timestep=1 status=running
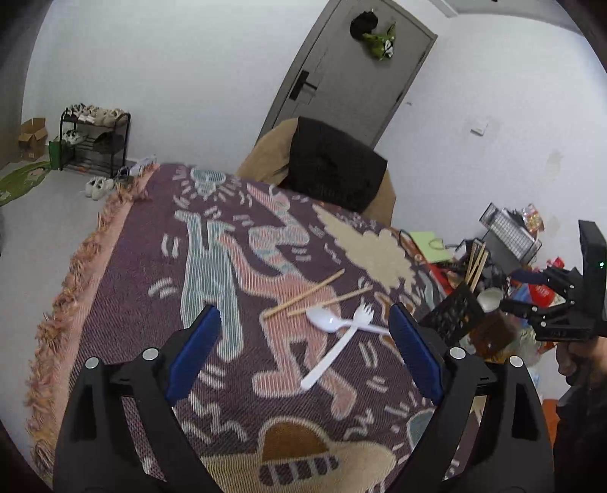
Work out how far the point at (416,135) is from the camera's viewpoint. Around 133.3 cm.
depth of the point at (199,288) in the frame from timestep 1 Approximately 25.1 cm.
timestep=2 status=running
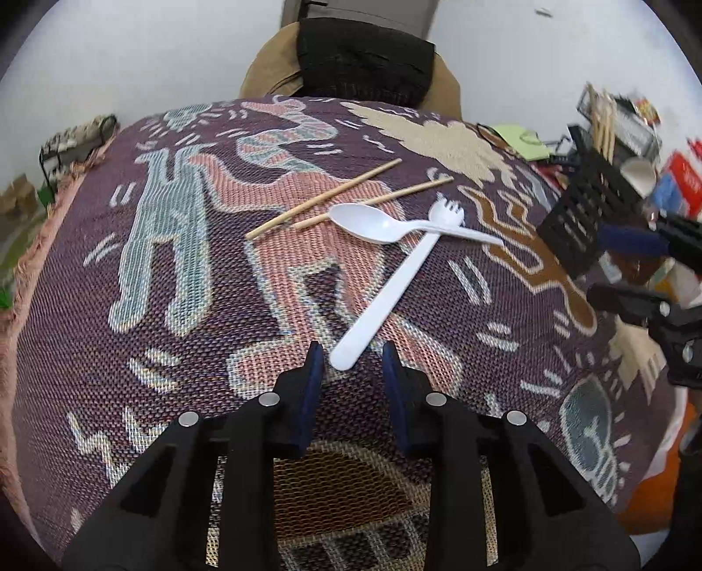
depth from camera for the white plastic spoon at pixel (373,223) 17.8 cm or so.
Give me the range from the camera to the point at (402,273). Looks like 16.3 cm.
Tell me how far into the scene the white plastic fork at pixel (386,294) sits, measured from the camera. Roughly 15.1 cm from the viewpoint.
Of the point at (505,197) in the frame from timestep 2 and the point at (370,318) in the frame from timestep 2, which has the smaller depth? That's the point at (370,318) in the frame from timestep 2.
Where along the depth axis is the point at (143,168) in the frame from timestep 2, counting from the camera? It's about 19.5 cm away.
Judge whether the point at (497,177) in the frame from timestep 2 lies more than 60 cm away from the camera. no
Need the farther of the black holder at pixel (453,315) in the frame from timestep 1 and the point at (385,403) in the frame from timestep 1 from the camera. That would be the black holder at pixel (453,315) in the frame from timestep 1.
